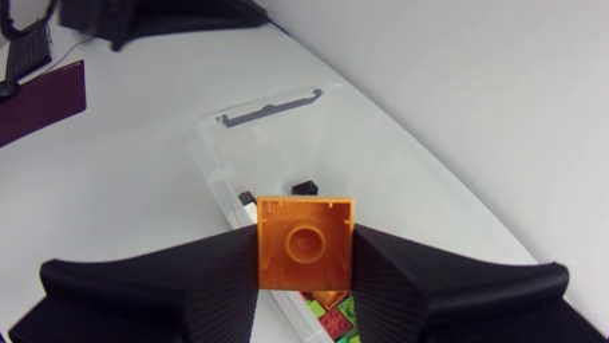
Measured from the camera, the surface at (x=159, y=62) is sixty-four centimetres away.
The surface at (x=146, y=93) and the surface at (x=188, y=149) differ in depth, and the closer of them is the surface at (x=188, y=149).
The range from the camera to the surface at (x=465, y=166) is fifty-two centimetres.
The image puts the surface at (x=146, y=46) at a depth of sixty-nine centimetres.
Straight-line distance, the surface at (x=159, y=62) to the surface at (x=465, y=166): seventy-one centimetres.
